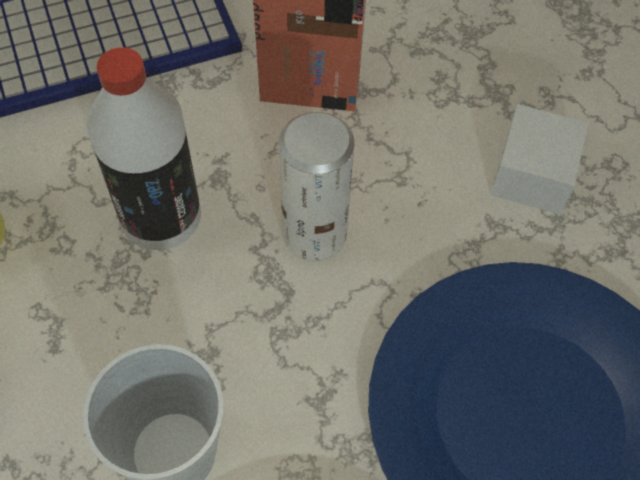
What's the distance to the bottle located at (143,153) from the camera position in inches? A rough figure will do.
24 inches
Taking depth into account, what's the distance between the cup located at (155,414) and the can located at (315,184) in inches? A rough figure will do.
8 inches
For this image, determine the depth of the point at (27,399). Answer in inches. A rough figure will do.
26 inches
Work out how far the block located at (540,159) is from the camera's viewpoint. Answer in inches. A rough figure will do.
28 inches
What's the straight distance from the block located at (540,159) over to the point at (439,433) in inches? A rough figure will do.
9 inches
